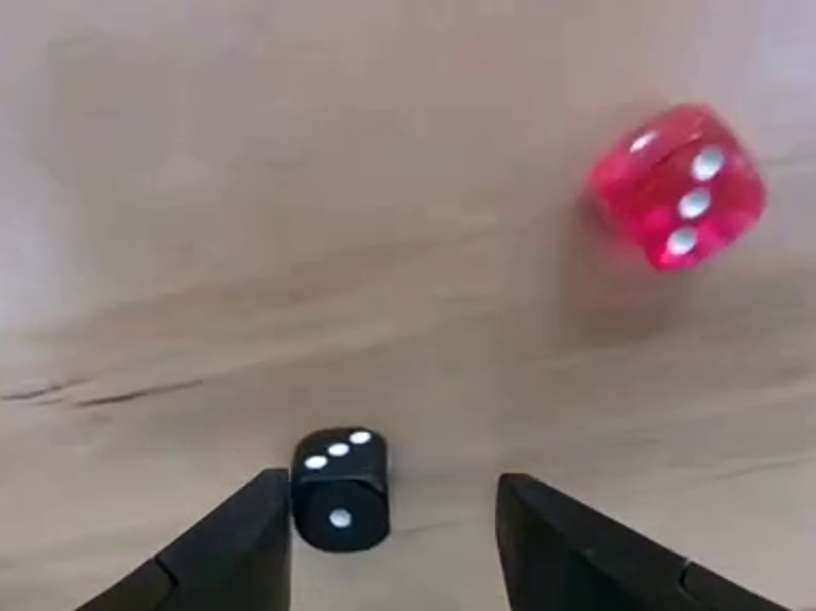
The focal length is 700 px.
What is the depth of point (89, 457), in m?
0.117
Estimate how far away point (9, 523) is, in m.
0.126
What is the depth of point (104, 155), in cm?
9.3
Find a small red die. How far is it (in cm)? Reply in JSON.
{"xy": [679, 194], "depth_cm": 7.4}
